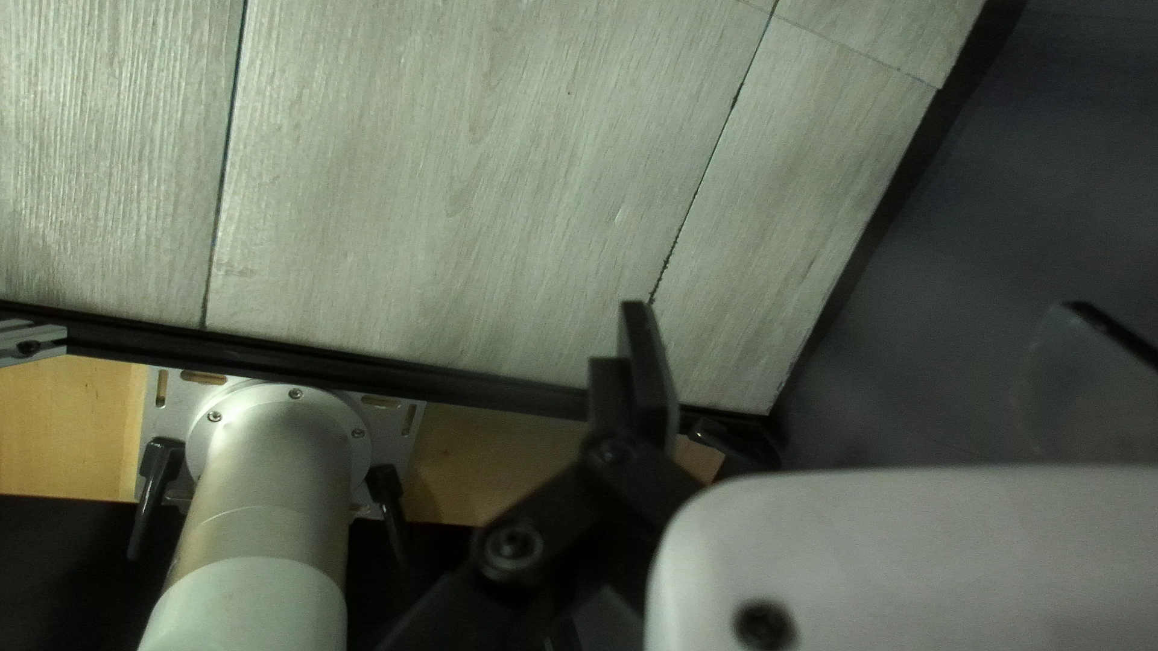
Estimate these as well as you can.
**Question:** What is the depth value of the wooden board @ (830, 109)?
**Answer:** 46.3 centimeters.

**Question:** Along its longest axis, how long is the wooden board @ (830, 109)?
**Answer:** 29.5 centimeters.

